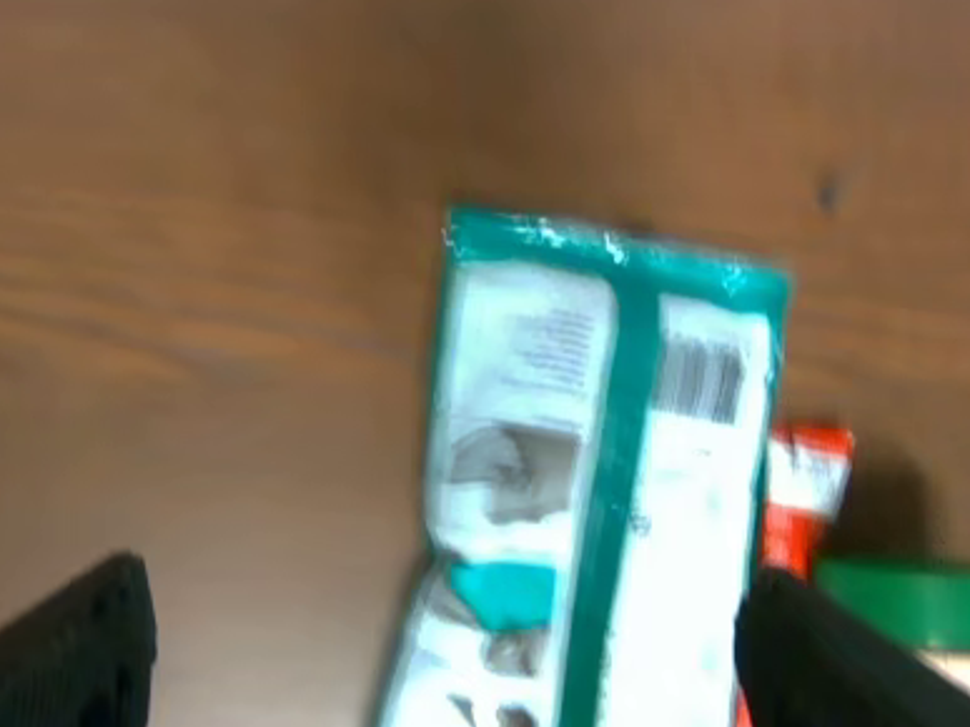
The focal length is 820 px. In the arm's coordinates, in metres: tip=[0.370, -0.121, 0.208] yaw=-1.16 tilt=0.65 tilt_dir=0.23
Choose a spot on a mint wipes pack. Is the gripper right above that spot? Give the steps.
Mint wipes pack: pixel (610, 342)
Where the gripper would land: (376, 509)
Error right in the picture ≈ 0.084 m
Error up in the picture ≈ 0.064 m
Picture right, in the arm's axes = (cos(yaw), sin(yaw)) = (cos(-1.16), sin(-1.16)) = (0.399, -0.917)
Picture up, in the arm's axes = (-sin(yaw), cos(yaw)) = (0.917, 0.399)
Move = error right × picture right + error up × picture up = 0.084 × (0.399, -0.917) + 0.064 × (0.917, 0.399) = (0.092, -0.051) m
Goal = tip + move = (0.370, -0.121) + (0.092, -0.051) = (0.462, -0.172) m
Distance to move = √(0.092² + (-0.051)²) = 0.105 m
Lined up (within 0.02 m)? 0.105 ≥ 0.02, so no
